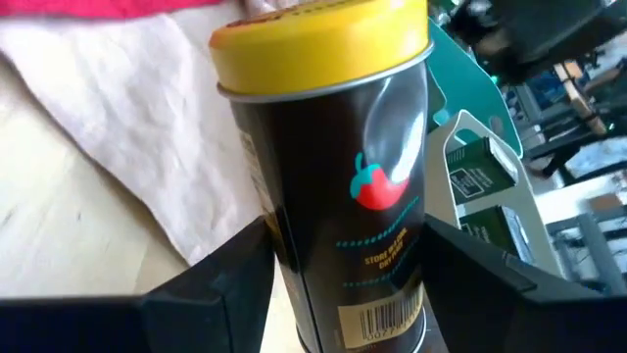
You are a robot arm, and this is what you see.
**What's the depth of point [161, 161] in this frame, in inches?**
7.4 in

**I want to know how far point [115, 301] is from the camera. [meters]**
0.036 m

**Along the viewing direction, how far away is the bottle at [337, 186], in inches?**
2.7 in

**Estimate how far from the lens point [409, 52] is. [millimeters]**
63 mm

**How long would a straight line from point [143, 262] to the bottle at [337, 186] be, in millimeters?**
141 mm

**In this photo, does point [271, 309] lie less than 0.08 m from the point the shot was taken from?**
no

